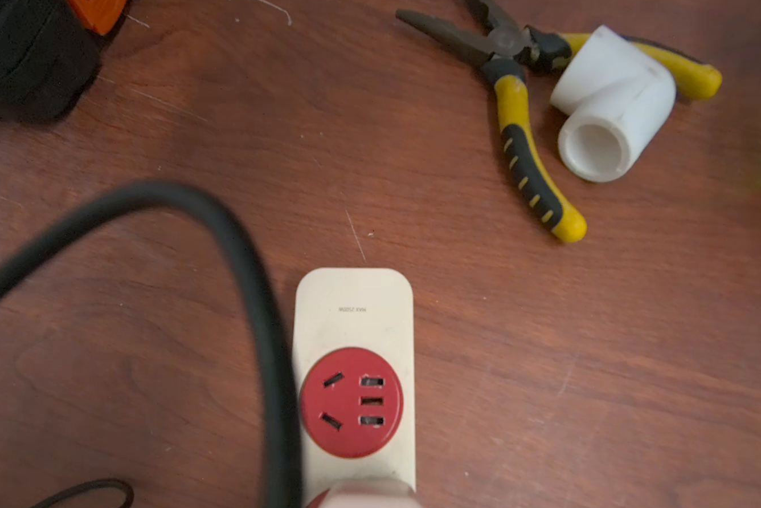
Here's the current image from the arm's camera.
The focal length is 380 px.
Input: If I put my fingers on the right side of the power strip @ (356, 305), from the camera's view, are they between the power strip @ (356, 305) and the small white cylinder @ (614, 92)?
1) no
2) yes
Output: 2
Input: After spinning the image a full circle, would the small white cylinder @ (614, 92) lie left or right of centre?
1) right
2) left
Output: 1
